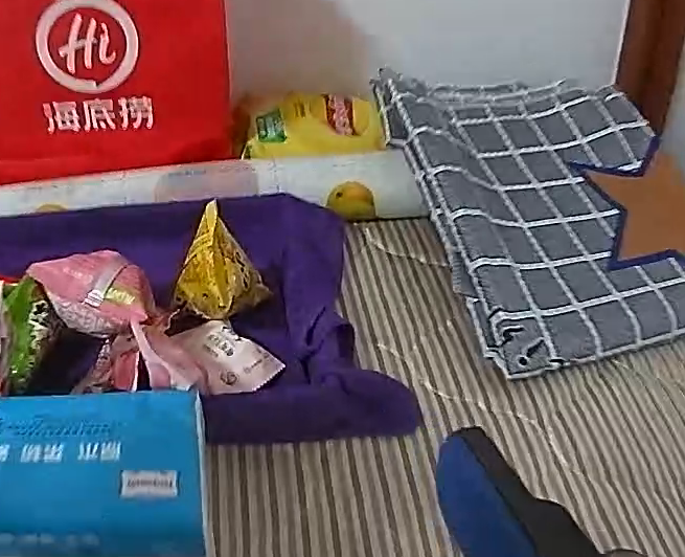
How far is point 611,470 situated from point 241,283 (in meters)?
0.268

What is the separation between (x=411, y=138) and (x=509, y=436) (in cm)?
24.9

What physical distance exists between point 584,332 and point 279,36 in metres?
0.397

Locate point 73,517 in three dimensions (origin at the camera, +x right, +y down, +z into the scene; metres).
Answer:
(-0.117, 0.110, 0.258)

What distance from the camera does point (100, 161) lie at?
0.528m

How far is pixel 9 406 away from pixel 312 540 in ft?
0.577

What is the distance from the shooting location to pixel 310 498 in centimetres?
34.5

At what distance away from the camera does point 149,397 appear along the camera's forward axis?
0.317m

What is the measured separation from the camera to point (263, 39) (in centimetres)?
60.2

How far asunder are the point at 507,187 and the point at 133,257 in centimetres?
31.4

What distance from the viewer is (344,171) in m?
0.536

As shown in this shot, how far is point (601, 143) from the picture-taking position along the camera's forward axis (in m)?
0.573

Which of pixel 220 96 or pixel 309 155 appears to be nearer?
pixel 220 96

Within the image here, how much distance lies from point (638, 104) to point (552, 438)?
0.475 m

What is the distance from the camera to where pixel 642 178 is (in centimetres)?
54.9

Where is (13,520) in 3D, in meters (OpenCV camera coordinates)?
(-0.145, 0.114, 0.251)

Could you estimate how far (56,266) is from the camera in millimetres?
364

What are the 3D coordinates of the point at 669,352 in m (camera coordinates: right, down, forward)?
(0.259, 0.057, 0.455)

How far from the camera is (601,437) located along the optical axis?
1.275 ft

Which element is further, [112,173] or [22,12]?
[112,173]

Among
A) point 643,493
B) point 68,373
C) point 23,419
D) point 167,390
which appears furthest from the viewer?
point 68,373

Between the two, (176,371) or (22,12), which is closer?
(176,371)

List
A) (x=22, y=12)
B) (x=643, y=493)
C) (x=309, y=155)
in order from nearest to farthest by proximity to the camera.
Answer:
1. (x=643, y=493)
2. (x=22, y=12)
3. (x=309, y=155)
